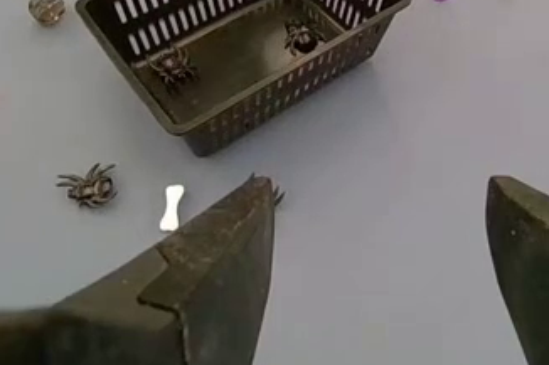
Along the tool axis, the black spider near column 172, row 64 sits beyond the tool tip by 23.1 centimeters.
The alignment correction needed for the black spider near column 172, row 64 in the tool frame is 10.8 centimeters to the left and 3.6 centimeters down.
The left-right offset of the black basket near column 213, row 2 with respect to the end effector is 8.5 centimeters to the left.
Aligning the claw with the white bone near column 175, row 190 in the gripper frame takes 9.2 centimeters to the left and 8.5 centimeters down.
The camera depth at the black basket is 34.9 centimeters.
